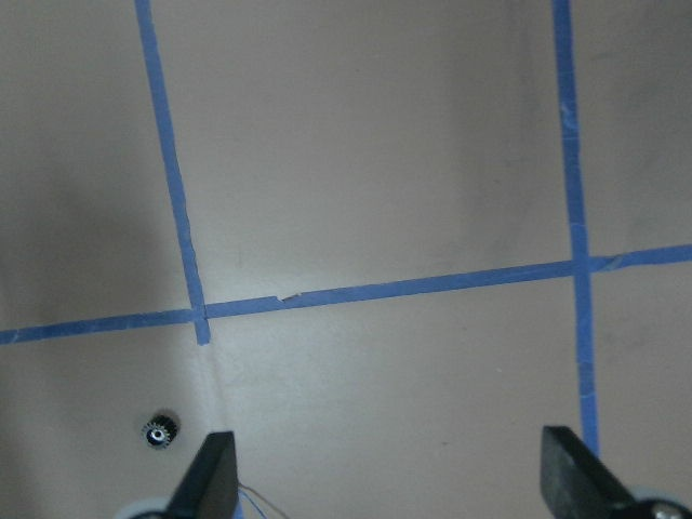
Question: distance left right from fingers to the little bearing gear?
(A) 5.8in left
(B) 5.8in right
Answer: A

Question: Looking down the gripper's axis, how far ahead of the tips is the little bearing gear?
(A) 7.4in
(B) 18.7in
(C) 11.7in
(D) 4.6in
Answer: A

